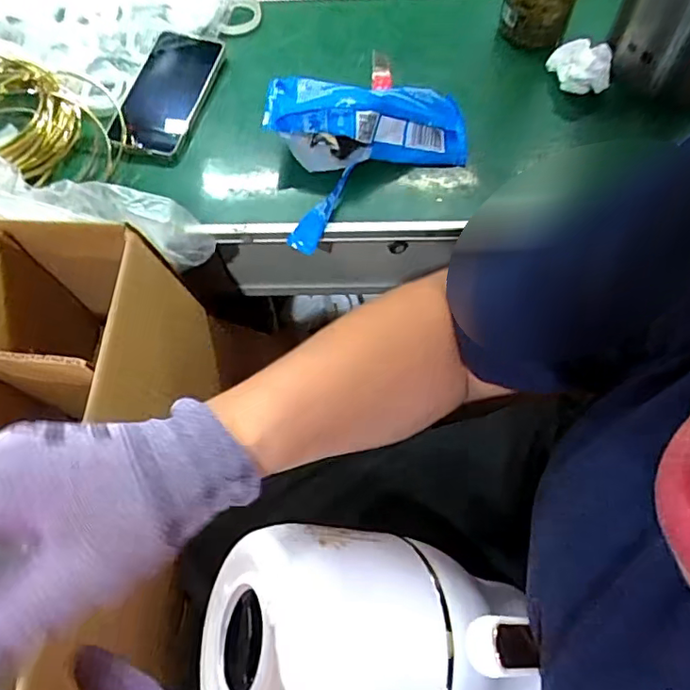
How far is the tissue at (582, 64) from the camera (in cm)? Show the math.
Edges: (545, 67), (611, 67)
True size ≈ 6.7 cm
Size in the image = 611 − 545 = 66 px
Focal length ≈ 560 px
Distance = focal length × true size / size in the image = 560 × 6.7 / 66 = 56.8 cm
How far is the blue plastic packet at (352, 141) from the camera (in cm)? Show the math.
Edges: (262, 127), (465, 127)
True size ≈ 18.9 cm
Size in the image = 465 − 262 = 203 px
Distance = focal length × true size / size in the image = 560 × 18.9 / 203 = 52.1 cm
